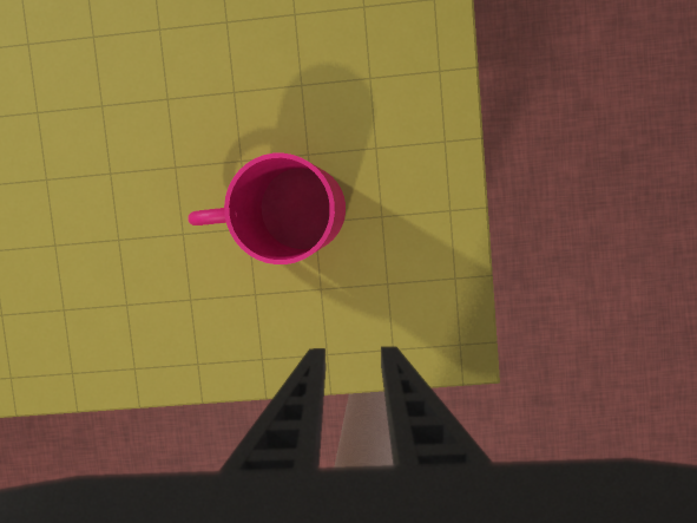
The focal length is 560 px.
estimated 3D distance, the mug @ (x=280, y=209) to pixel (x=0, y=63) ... 25.2cm
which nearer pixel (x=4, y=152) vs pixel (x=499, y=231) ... pixel (x=4, y=152)
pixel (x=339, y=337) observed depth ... 44.8cm
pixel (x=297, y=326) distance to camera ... 44.9cm
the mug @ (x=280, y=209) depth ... 43.7cm
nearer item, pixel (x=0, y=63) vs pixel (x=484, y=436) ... pixel (x=0, y=63)
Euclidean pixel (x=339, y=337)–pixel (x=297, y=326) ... 3.4cm
